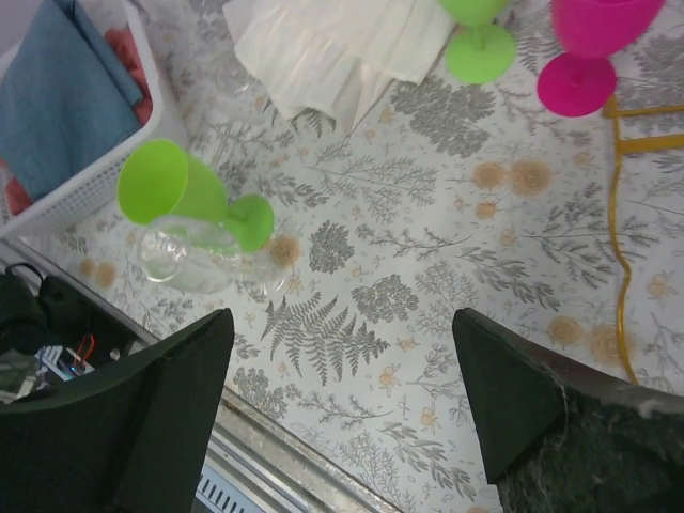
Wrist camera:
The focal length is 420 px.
<question>When the gripper slides sideways to push the lime green goblet @ (481, 52), which side of the gripper trails, left or right, from the camera's view?</question>
<answer>left</answer>
<question>Which answer, right or left, is the mistaken side of the gripper where the lime green goblet @ (481, 52) sits in the camera view?</question>
<answer>left</answer>
